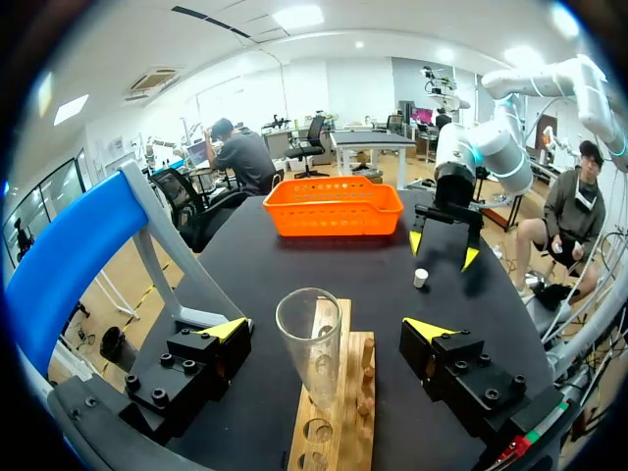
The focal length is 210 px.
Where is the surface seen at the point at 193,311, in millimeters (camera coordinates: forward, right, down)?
(297, -224, 114)

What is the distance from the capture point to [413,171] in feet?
10.471

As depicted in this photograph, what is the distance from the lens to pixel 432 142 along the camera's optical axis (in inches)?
149.25

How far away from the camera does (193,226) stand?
103.1 cm

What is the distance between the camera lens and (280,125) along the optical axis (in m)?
3.807

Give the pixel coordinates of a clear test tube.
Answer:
(311, 343)

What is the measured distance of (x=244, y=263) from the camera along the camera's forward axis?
1.351 feet

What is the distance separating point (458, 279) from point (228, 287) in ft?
1.403

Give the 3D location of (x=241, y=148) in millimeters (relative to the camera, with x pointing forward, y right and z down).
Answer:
(1420, -642, -761)

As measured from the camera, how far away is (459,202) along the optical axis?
30.7 centimetres

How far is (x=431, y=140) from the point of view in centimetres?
374.9

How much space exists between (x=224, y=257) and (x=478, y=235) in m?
0.513

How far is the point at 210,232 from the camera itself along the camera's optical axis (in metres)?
1.037

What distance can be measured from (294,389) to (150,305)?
1.827 m

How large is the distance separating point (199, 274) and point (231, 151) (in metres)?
1.549

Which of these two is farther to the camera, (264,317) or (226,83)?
(226,83)

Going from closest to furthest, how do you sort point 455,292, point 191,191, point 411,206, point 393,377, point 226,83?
point 393,377 < point 455,292 < point 411,206 < point 191,191 < point 226,83

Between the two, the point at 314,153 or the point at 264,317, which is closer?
the point at 264,317
